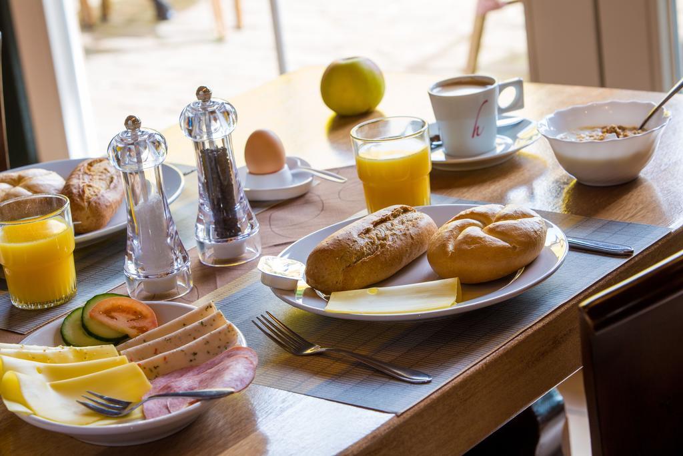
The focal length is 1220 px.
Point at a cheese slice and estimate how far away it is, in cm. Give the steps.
Location: (397, 298)
Opposite edges: (325, 308), (461, 292)
Apparent size = √((461 − 325)² + (308 − 292)²) = 137 px
True size ≈ 11.7 cm
Distance = focal length × true size ÷ apparent size = 1220 × 11.7 ÷ 137 = 104.2 cm
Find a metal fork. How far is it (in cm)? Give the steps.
Location: (314, 349)
Opposite edges: (251, 322), (430, 380)
Apparent size = √((430 − 251)² + (380 − 322)²) = 188 px
True size ≈ 15.8 cm
Distance = focal length × true size ÷ apparent size = 1220 × 15.8 ÷ 188 = 102.5 cm
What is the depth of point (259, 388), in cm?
97.6
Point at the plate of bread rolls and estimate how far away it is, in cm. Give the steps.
Location: (428, 256)
Opposite edges: (273, 288), (565, 244)
Apparent size = √((565 − 273)² + (288 − 244)²) = 295 px
True size ≈ 26.3 cm
Distance = focal length × true size ÷ apparent size = 1220 × 26.3 ÷ 295 = 108.8 cm
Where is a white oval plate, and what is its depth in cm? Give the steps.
Location: (427, 272)
Opposite edges: (271, 288), (560, 264)
Apparent size = √((560 − 271)² + (288 − 264)²) = 290 px
True size ≈ 25.4 cm
Distance = focal length × true size ÷ apparent size = 1220 × 25.4 ÷ 290 = 106.9 cm
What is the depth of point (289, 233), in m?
1.283
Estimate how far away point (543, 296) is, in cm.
106.1
